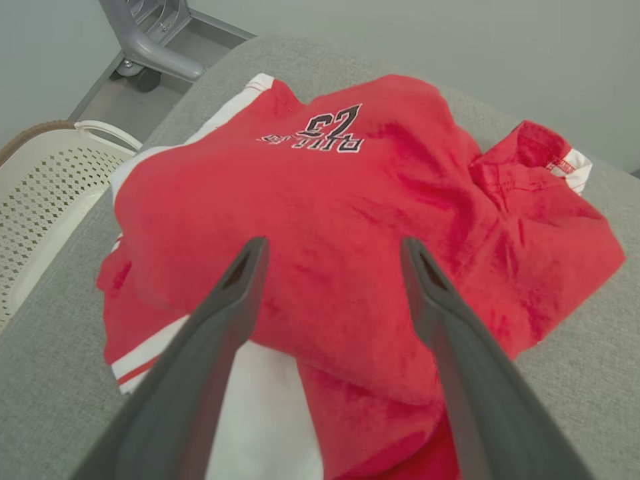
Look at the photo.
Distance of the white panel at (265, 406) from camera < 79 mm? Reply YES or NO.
NO

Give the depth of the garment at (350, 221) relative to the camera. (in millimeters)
approx. 135 mm

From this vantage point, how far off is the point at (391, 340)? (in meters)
approx. 0.135 m

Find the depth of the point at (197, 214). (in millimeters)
approx. 134 mm

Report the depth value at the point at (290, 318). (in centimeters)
approx. 12.2 cm

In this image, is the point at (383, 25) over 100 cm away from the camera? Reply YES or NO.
NO

